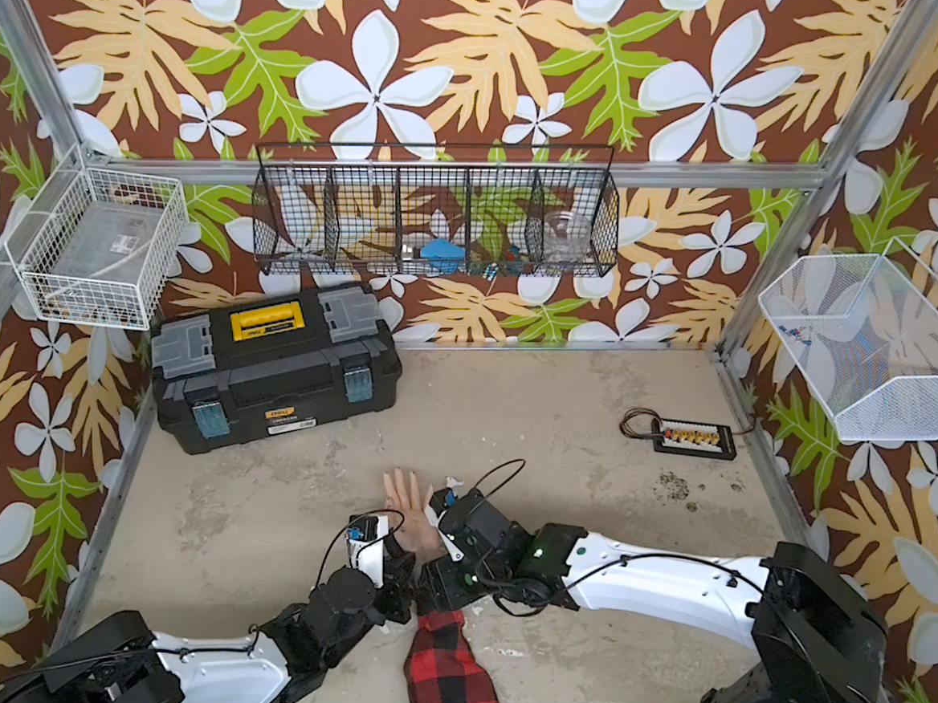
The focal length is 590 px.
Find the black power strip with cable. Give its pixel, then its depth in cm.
(695, 439), 107.0 cm
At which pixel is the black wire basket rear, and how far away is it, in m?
(347, 210), 0.995 m
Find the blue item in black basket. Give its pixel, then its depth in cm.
(445, 257), 95.8 cm
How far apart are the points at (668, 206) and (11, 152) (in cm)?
101.0
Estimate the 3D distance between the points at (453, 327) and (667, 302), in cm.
43.6
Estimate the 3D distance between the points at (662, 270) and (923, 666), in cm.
72.8
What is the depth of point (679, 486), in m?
1.03
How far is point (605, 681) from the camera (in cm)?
82.7
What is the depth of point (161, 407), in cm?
96.4
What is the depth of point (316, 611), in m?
0.65
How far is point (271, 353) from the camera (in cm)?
98.0
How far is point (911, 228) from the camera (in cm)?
79.9
